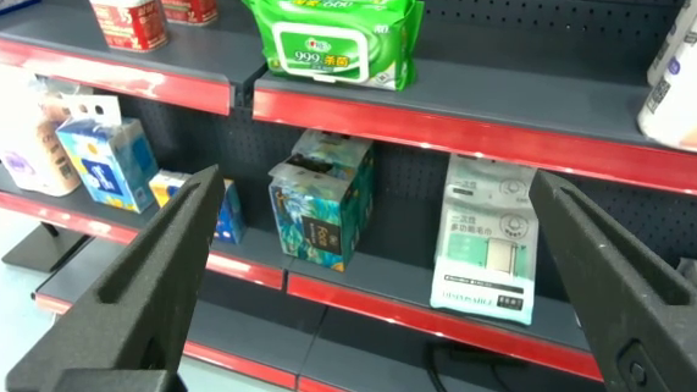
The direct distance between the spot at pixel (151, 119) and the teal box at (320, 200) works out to 56.3 cm.
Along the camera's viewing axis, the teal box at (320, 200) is 65.3 cm out.
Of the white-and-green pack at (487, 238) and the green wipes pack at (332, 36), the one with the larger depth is the white-and-green pack.
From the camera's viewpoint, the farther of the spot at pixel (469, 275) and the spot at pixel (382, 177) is the spot at pixel (382, 177).
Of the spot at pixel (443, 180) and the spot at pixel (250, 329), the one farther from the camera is the spot at pixel (250, 329).
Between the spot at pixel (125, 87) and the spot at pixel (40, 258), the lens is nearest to the spot at pixel (125, 87).
